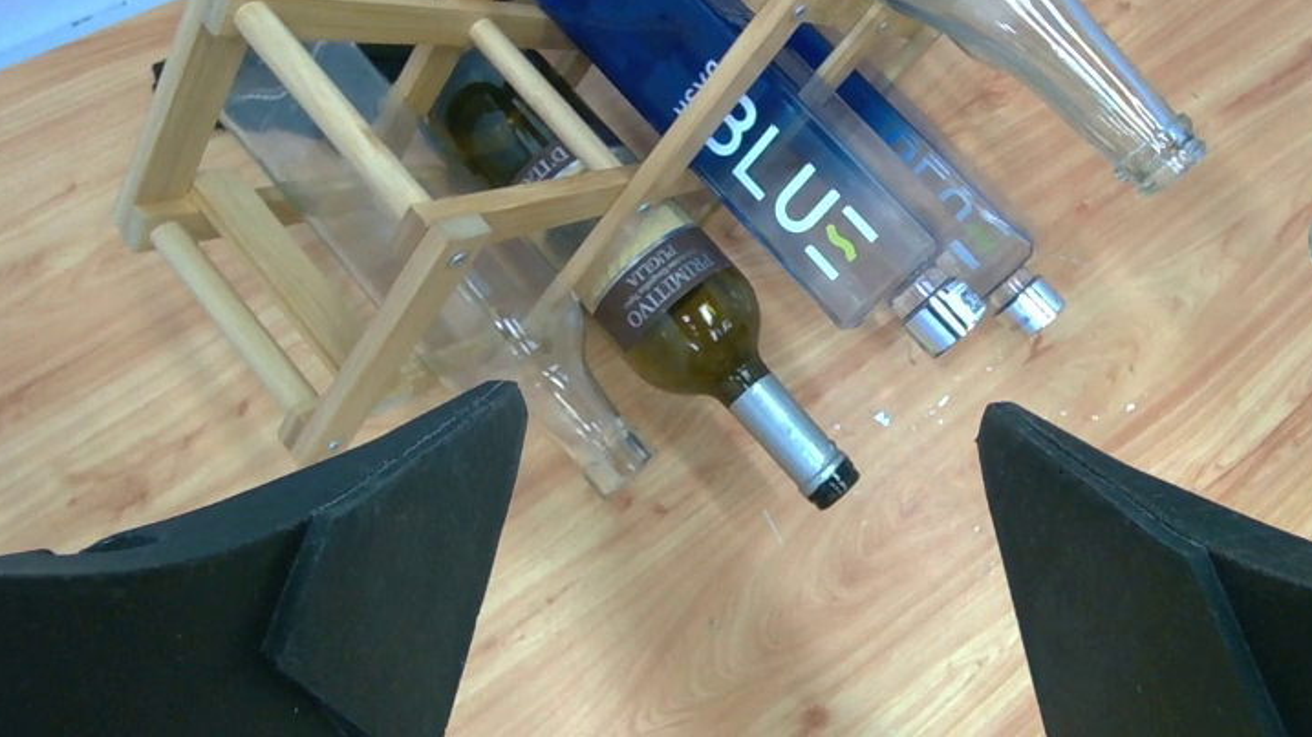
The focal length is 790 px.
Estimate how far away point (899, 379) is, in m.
0.496
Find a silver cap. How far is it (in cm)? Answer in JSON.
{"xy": [950, 311], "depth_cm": 34.2}
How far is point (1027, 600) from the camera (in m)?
0.119
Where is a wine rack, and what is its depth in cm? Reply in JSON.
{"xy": [191, 205], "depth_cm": 31.2}
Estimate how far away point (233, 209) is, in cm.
31.3
